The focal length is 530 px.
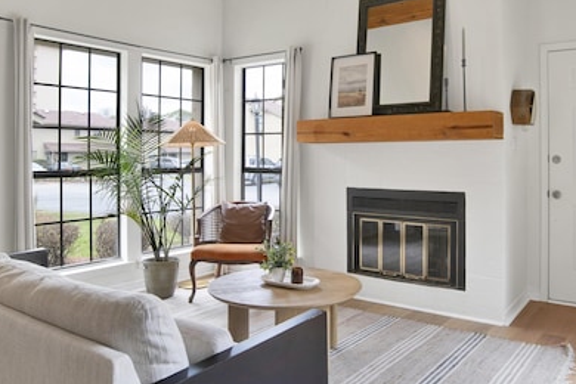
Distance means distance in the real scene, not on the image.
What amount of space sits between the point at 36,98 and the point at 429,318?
3493 millimetres

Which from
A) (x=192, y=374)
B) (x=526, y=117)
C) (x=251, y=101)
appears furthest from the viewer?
(x=251, y=101)

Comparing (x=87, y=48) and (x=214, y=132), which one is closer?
(x=87, y=48)

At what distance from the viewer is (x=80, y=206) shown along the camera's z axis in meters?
4.57

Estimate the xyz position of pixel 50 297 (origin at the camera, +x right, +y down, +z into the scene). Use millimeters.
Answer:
(-705, 313, 1641)

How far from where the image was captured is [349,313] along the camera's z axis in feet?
13.3

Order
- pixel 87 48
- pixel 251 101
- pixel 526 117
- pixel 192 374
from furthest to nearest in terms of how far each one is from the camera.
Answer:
pixel 251 101 > pixel 87 48 > pixel 526 117 > pixel 192 374

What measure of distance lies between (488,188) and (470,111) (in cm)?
57

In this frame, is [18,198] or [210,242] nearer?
[18,198]

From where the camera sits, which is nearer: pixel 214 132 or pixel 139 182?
pixel 139 182

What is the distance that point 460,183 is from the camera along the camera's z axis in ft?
12.7

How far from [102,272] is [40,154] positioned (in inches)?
42.9

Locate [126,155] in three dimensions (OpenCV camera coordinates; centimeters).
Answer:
(-134, -31, 450)

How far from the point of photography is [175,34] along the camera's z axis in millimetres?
5039

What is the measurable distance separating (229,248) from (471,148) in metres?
2.08

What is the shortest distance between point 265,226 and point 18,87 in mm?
2185

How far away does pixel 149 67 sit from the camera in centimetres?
501

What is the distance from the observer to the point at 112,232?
15.7ft

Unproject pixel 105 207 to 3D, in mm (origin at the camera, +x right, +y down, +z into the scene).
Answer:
(-1584, 130, 4731)

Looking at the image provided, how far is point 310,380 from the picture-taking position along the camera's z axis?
6.34ft

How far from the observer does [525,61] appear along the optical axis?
13.8 ft

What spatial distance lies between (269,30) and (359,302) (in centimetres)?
268

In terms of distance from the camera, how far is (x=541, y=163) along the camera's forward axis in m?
4.23
